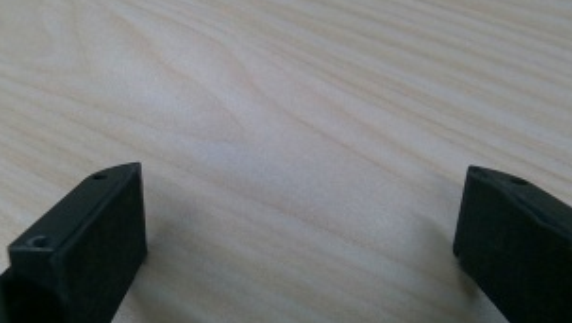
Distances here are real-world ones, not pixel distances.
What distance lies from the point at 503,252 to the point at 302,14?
10.2cm

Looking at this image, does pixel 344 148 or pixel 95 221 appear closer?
pixel 95 221

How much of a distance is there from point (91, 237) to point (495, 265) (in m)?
0.071

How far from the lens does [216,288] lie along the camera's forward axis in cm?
9.8

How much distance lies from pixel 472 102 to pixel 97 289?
11.5 cm

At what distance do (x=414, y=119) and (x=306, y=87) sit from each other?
0.110 feet

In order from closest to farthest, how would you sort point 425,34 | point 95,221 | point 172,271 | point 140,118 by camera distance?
point 95,221 < point 172,271 < point 140,118 < point 425,34

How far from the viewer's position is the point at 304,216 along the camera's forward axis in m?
0.108

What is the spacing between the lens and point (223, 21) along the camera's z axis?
14.0 centimetres

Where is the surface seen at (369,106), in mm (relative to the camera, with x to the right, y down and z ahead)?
(25, -17, 126)

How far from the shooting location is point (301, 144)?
118 mm

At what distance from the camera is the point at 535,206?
70mm

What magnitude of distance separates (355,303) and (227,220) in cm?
3.7

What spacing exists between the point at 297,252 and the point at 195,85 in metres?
0.060

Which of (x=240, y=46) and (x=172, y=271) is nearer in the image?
(x=172, y=271)

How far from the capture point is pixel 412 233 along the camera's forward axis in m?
0.107

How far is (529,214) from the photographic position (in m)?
0.069

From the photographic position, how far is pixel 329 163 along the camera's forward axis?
0.116 meters

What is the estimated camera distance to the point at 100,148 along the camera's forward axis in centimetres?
11.4

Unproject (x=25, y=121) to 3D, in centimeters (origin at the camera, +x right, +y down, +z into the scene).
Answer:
(-7.8, -1.2, 11.7)

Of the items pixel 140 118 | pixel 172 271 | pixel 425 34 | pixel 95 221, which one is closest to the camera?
pixel 95 221

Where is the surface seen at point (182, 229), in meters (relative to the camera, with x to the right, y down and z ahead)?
(-0.027, 0.017, 0.104)

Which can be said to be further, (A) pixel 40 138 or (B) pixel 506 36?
(B) pixel 506 36
